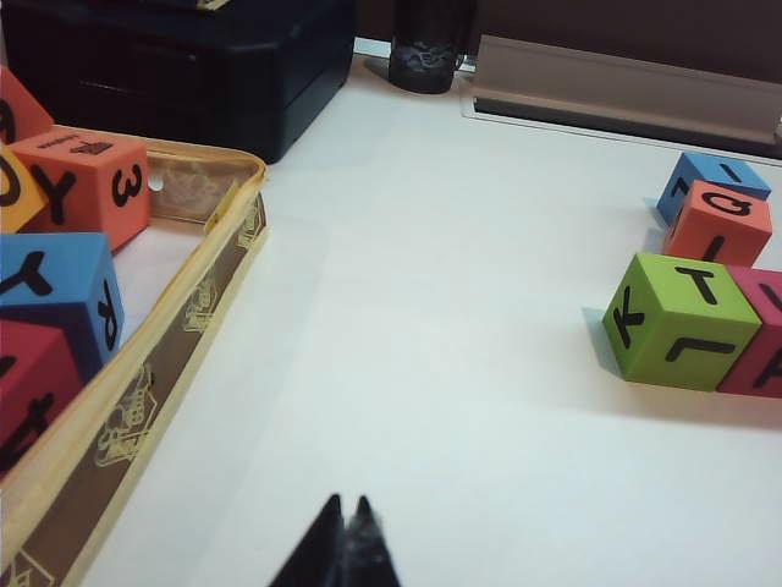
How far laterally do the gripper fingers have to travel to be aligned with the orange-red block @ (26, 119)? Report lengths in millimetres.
Relative to the jaws, the side-to-side position of the orange-red block @ (26, 119) is 211 mm left.
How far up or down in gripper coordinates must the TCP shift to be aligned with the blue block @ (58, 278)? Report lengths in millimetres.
In the tool frame, the vertical correction needed to align with the blue block @ (58, 278) is 24 mm down.
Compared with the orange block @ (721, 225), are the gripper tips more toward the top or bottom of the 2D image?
The gripper tips are nearer the bottom of the 2D image than the orange block @ (721, 225).
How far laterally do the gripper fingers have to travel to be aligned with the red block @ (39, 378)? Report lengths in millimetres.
Relative to the jaws, the side-to-side position of the red block @ (39, 378) is 118 mm left.
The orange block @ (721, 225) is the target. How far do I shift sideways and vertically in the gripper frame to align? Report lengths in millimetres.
In the tool frame, pointing the fingers straight at the orange block @ (721, 225) calls for a shift of 213 mm right and 56 mm down.
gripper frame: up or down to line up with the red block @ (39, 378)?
For pointing at the red block @ (39, 378), the required vertical shift in the tool frame is down.
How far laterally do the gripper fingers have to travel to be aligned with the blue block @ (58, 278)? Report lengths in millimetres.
Relative to the jaws, the side-to-side position of the blue block @ (58, 278) is 130 mm left.
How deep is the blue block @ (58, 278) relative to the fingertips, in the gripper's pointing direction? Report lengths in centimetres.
The approach depth from the fingertips to the blue block @ (58, 278) is about 13.4 cm.
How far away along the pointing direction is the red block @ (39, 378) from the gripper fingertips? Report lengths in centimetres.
Counting only the direction the gripper points, the red block @ (39, 378) is ahead of the jaw tips by 9.0 cm.
